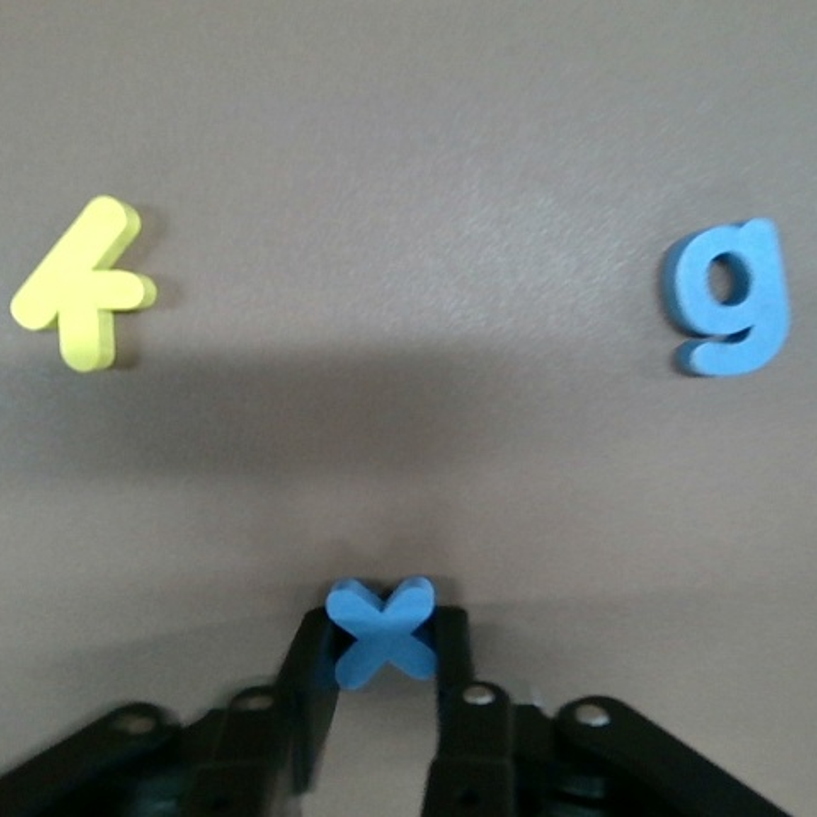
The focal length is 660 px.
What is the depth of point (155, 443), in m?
0.148
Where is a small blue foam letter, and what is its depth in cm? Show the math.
Location: (742, 327)
Endpoints: (714, 226), (740, 374)
Size in pixels = √((740 - 714)² + (374 - 226)²) = 150 px
True size ≈ 3.2 cm
Distance from the camera = focal length × true size / size in pixels = 660 × 3.2 / 150 = 14.1 cm
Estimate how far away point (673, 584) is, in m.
0.156
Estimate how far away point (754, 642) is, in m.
0.158
